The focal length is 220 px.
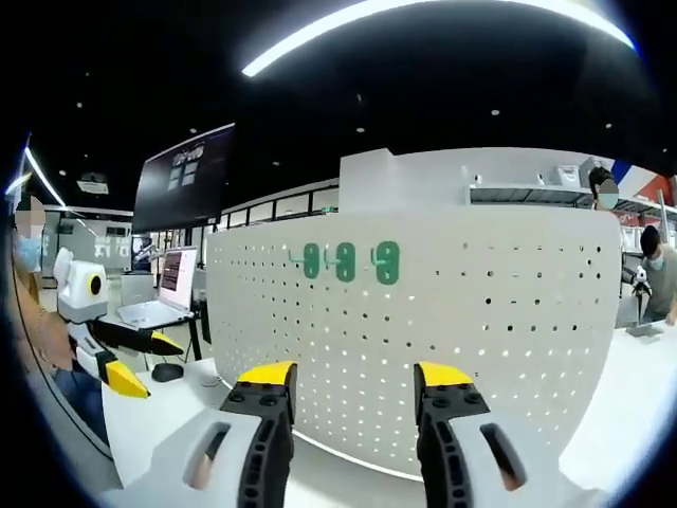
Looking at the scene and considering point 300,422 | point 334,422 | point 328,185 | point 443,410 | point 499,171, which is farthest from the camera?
point 328,185

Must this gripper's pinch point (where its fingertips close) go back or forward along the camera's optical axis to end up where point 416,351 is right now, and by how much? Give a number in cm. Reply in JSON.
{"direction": "forward", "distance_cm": 8.7}

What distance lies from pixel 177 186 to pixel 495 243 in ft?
2.985

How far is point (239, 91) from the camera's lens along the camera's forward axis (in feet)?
5.653

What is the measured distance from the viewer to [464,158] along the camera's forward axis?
2.379 m

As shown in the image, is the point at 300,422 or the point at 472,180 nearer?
the point at 300,422

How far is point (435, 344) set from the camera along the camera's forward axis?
205 millimetres

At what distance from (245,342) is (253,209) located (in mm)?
5203

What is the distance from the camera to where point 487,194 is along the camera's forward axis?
6.381 ft

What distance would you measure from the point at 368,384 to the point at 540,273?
22.5 centimetres

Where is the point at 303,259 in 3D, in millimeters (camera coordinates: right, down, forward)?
(-64, 0, 291)

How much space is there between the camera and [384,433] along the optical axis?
228 millimetres

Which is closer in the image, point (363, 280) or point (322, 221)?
point (363, 280)

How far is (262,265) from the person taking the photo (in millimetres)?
337

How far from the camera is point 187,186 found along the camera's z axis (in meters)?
0.590

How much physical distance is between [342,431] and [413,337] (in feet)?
0.638

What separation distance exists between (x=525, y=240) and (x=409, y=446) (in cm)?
27.7

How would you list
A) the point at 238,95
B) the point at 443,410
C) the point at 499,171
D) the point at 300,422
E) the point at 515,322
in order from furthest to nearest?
the point at 499,171 → the point at 238,95 → the point at 300,422 → the point at 515,322 → the point at 443,410

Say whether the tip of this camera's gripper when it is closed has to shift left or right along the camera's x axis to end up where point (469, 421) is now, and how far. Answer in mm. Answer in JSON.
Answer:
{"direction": "right", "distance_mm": 26}

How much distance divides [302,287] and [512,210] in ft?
0.866

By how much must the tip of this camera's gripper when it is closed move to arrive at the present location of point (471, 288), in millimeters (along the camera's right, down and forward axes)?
(102, -29, 62)

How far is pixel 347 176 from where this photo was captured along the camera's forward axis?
3050mm

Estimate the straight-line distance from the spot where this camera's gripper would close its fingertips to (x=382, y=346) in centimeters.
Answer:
11.6

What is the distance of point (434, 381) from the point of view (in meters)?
0.084

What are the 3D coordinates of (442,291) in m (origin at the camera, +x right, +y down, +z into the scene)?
(0.088, 0.030, 0.203)

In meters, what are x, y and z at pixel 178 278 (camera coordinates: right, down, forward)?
(-0.675, 0.073, 0.679)

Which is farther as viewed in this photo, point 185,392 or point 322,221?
point 185,392
